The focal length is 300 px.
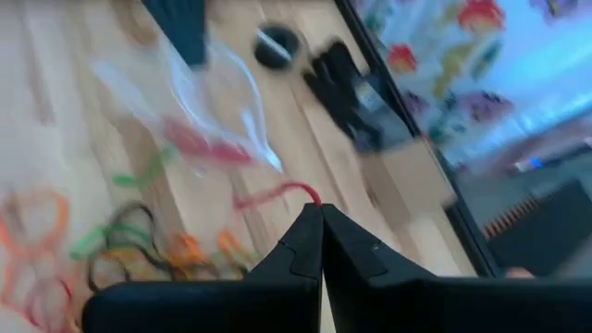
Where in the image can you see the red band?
[314, 196]

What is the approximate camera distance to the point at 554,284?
3.6 cm

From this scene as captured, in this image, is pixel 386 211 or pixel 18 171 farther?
pixel 386 211

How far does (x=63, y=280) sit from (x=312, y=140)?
0.334 m

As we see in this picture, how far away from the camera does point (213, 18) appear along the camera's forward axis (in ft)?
1.516

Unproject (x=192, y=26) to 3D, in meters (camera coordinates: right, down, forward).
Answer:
(-0.069, -0.095, 0.203)

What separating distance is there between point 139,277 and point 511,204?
226.6cm

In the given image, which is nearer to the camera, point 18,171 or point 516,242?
point 18,171

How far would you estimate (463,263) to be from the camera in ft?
1.608

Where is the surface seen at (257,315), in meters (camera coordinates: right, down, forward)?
(-0.004, 0.018, 0.036)

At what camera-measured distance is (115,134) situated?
0.343 meters

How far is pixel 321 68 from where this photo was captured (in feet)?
1.624

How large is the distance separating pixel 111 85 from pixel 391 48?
1335 millimetres

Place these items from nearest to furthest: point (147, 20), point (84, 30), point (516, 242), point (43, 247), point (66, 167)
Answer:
point (43, 247), point (66, 167), point (84, 30), point (147, 20), point (516, 242)

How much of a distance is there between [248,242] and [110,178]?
16.9 centimetres

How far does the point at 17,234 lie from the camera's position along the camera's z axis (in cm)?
27.5

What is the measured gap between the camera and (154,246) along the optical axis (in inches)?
12.49

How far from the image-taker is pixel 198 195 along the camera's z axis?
35.6 centimetres
